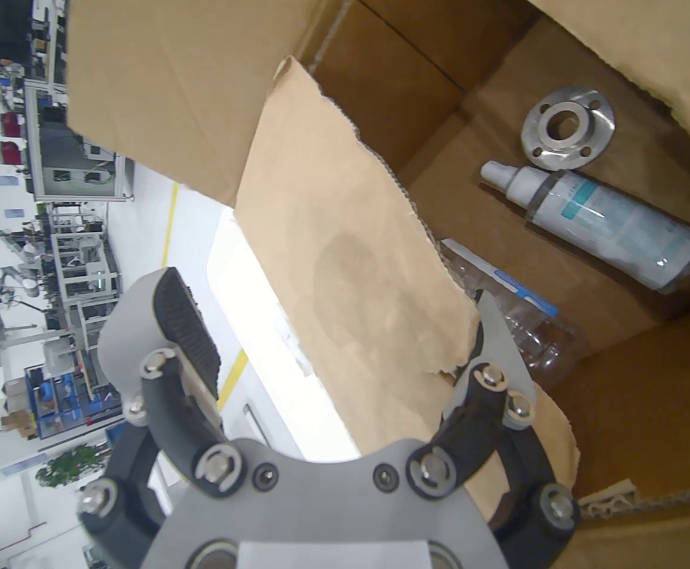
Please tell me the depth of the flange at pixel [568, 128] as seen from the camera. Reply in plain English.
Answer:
From the lens, the flange at pixel [568, 128] is about 19.2cm away.
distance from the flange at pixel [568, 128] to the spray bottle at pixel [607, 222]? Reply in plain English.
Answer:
The flange at pixel [568, 128] and the spray bottle at pixel [607, 222] sit about 7.4cm from each other.
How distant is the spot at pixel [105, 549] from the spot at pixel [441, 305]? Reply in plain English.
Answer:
As the crow flies, the spot at pixel [441, 305] to the spot at pixel [105, 549] is 11.0cm.
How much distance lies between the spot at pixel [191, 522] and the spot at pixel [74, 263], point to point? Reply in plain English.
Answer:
The real-world distance between the spot at pixel [191, 522] and the spot at pixel [74, 263] is approximately 548.4cm.
